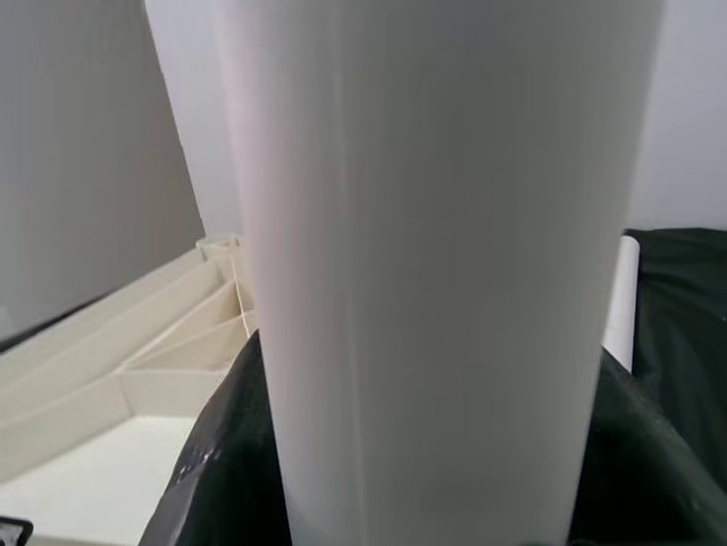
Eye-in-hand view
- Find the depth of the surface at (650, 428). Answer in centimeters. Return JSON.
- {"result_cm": 6.0}
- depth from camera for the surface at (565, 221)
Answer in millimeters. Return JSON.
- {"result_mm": 50}
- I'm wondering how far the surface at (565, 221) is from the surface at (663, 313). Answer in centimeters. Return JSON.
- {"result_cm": 33.4}
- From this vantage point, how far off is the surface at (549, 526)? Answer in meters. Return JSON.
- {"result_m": 0.060}
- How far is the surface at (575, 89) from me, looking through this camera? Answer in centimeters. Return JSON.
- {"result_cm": 4.5}
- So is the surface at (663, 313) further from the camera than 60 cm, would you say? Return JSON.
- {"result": false}
